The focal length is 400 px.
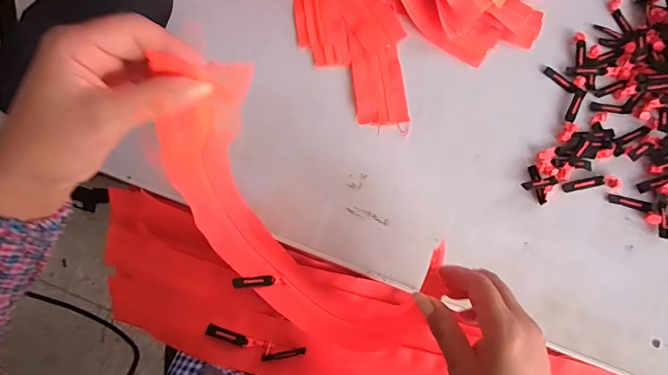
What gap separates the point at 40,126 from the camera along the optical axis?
21.7cm

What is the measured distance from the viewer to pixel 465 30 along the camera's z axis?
0.531 m

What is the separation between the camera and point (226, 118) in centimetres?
28.8

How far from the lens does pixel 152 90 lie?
233 millimetres

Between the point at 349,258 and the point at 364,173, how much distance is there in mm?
103

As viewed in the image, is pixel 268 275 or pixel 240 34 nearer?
pixel 268 275

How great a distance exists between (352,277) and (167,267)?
0.731 ft

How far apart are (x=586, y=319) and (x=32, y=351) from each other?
133.2 cm

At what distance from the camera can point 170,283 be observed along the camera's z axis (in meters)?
0.480

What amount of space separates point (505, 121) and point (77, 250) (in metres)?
1.203

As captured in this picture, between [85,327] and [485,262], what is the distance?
3.926 feet

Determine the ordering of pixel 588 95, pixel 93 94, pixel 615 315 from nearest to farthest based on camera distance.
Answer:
pixel 93 94 → pixel 615 315 → pixel 588 95

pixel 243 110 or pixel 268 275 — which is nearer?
pixel 268 275

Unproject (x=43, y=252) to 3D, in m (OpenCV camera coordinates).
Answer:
(-0.198, 0.045, 0.276)

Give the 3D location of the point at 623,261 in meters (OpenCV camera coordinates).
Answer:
(0.320, 0.082, 0.448)

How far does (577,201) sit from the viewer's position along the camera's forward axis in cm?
46.4

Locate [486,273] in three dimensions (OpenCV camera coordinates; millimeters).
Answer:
(118, 67, 314)

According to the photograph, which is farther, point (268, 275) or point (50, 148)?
point (268, 275)

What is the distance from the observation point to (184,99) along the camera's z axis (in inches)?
9.62

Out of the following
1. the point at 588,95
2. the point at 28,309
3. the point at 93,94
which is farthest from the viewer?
the point at 28,309

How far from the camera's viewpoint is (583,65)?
20.33 inches

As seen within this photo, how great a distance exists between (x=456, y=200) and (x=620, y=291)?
0.197 meters

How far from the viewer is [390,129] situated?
503 millimetres
